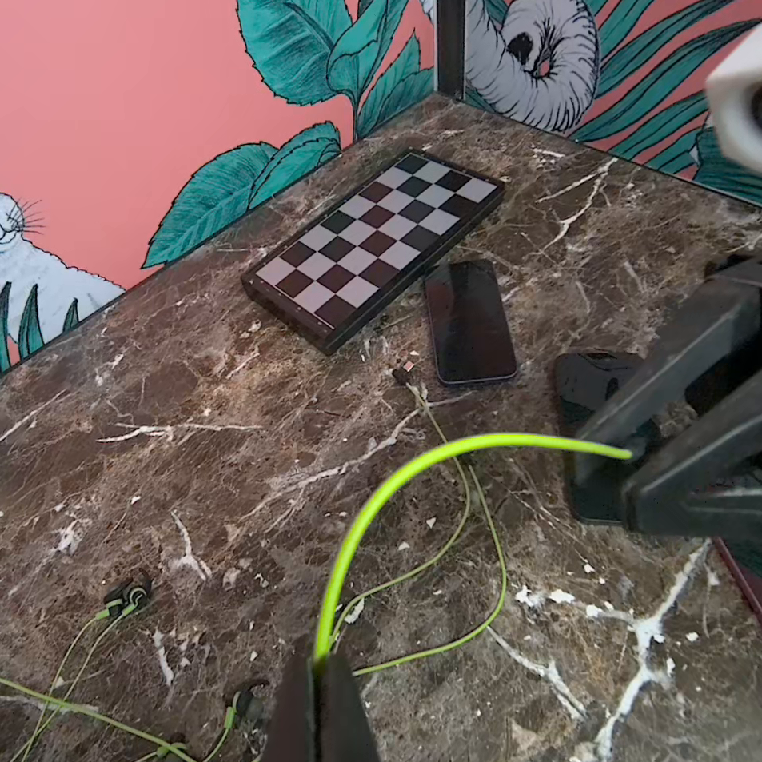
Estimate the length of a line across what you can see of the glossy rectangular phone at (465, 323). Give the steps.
Real size ~ 7.2 cm
Edges: (430, 329), (506, 317)
Apparent size = sqrt((506 - 430)**2 + (329 - 317)**2) = 77 px
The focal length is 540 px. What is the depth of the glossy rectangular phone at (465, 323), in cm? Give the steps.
Distance from the camera = focal length * real size / apparent size = 540 * 7.2 / 77 = 50.5 cm
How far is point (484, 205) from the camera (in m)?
0.598
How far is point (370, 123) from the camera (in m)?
0.821
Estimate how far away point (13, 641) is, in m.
0.427
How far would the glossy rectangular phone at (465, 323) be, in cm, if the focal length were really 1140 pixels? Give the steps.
Distance from the camera = focal length * real size / apparent size = 1140 * 7.2 / 77 = 106.6 cm
